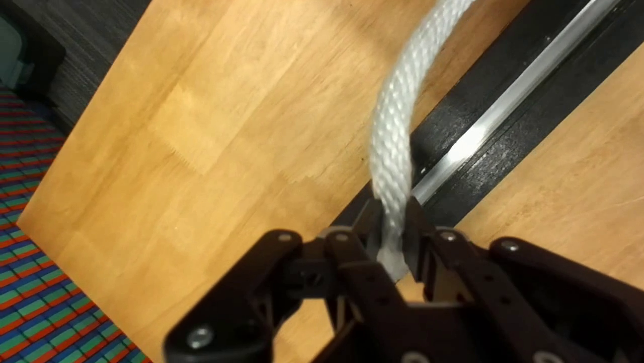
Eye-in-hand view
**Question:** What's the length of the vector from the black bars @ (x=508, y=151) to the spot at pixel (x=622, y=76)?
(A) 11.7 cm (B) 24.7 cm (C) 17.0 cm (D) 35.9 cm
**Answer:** (A)

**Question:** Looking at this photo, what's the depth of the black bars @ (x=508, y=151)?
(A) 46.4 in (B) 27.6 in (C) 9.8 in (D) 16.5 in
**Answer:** (C)

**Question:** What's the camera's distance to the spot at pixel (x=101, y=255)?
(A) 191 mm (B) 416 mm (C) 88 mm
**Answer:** (B)

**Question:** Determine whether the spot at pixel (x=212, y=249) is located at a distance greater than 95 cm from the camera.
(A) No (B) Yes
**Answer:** (A)

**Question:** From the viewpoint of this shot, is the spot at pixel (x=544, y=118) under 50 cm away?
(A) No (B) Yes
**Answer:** (B)

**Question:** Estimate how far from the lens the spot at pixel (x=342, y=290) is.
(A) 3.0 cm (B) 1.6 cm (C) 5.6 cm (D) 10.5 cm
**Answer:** (D)

